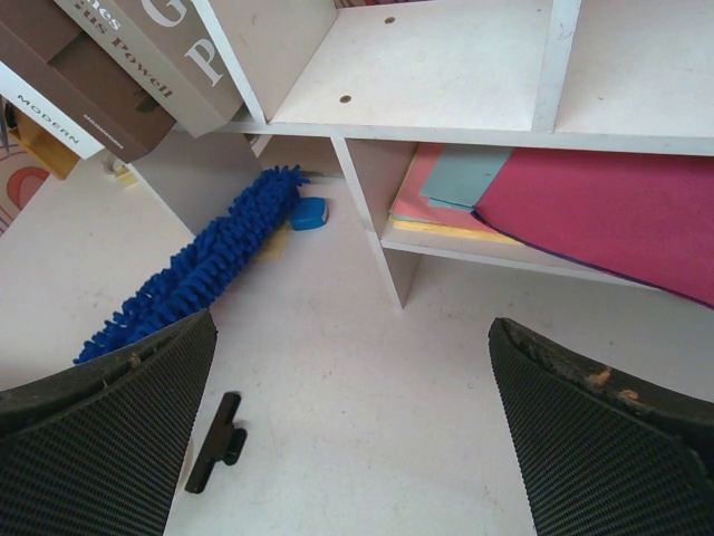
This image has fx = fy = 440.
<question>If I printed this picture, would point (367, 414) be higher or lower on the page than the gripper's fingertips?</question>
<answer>In the picture, point (367, 414) appears lower than the gripper's fingertips.</answer>
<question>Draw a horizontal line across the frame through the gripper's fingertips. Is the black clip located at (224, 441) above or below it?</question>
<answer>In the frame, the black clip located at (224, 441) is below the gripper's fingertips.</answer>
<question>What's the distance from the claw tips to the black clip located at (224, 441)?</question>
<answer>The black clip located at (224, 441) lies roughly 13.7 inches from the fingertips.</answer>
